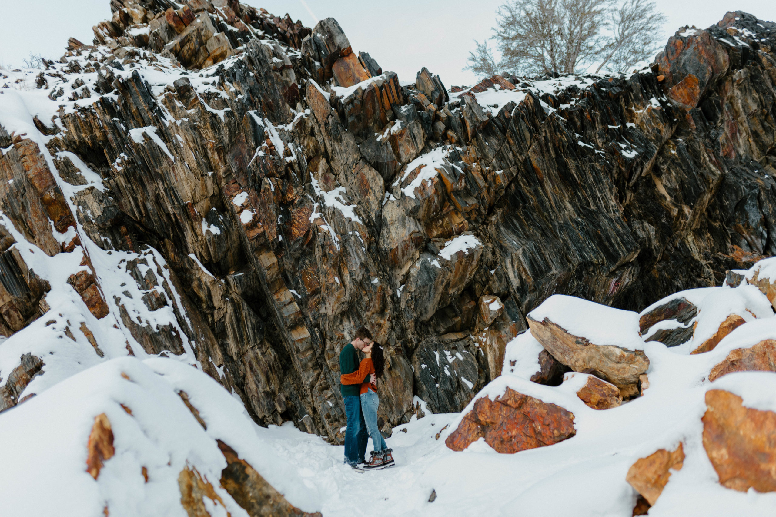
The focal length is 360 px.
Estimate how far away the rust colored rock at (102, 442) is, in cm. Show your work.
Opposite edges: (101, 413), (96, 479)
Actual span ~ 35.4 cm
Span in pixels = sqrt((101 - 96)**2 + (479 - 413)**2) = 66 px
Distance = focal length * actual span / span in pixels = 360 * 35.4 / 66 = 193.1 cm
